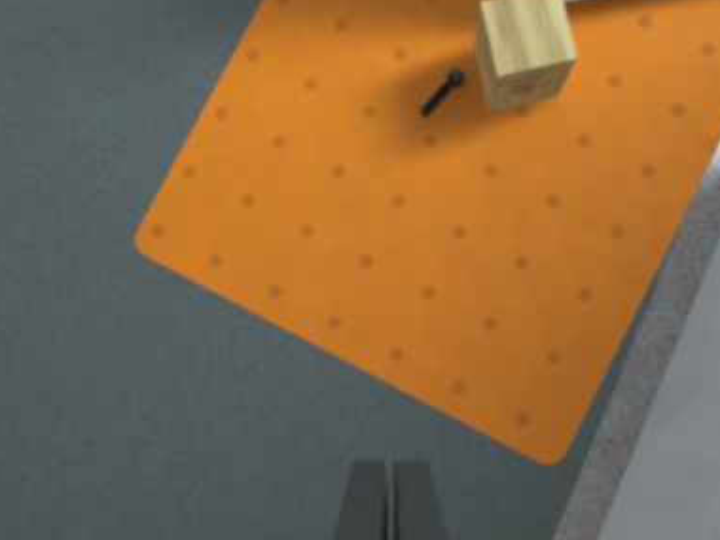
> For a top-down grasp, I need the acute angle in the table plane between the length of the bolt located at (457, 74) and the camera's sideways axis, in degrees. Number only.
48
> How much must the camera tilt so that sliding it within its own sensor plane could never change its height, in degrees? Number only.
11
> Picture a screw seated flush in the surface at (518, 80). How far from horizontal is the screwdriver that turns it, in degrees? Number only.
1
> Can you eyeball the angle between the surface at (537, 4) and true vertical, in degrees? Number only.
90
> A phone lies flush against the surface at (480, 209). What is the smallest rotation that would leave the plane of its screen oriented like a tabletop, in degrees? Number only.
0
